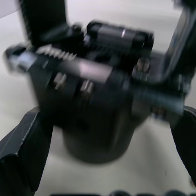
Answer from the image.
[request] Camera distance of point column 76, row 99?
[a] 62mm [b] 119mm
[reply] a
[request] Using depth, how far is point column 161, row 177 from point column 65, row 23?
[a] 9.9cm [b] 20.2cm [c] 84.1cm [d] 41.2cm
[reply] a
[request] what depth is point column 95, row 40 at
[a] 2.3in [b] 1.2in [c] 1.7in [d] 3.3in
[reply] d
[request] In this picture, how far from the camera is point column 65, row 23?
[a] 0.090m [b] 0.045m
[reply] a
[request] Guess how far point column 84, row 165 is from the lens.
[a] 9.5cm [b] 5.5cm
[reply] a
